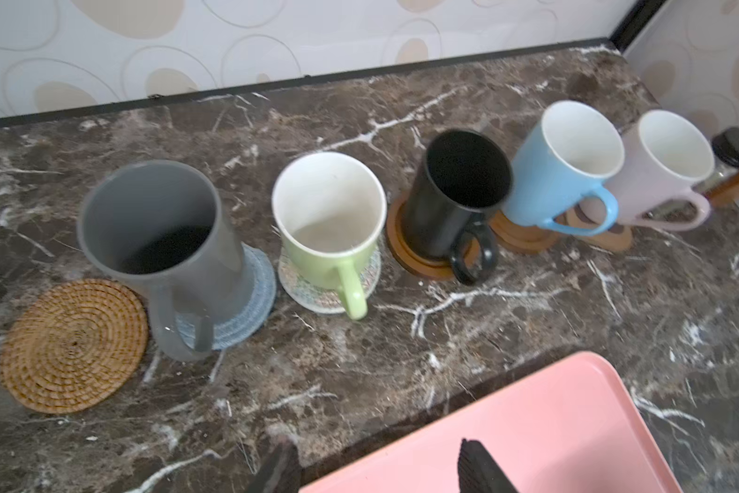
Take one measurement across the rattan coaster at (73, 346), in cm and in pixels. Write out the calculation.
True size ~ 10.7 cm
Edges: (31, 305), (119, 388)
Size in the image = sqrt((119 - 31)**2 + (388 - 305)**2) = 121 px
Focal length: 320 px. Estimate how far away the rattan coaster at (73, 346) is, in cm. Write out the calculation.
Distance = focal length * true size / size in the image = 320 * 10.7 / 121 = 28.3 cm
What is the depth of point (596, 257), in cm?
38.8
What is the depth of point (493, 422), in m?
0.300
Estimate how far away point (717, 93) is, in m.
0.500
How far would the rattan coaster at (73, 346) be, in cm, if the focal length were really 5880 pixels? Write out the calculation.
Distance = focal length * true size / size in the image = 5880 * 10.7 / 121 = 520.0 cm
